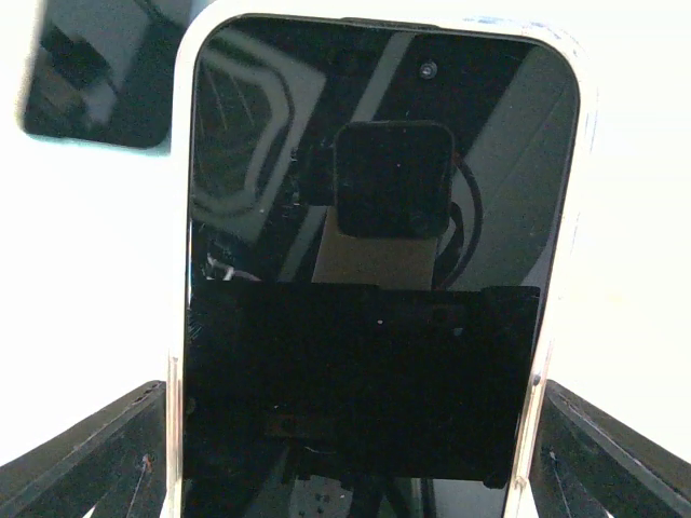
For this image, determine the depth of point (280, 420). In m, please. 0.082 m from the camera.
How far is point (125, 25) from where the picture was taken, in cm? It's roughly 17.4 cm from the lens.
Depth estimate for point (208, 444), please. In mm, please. Depth: 83 mm.
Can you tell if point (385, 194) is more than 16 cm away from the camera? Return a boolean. False
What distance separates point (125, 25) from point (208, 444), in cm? Around 17.4 cm.
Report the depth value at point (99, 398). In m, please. 0.173 m.
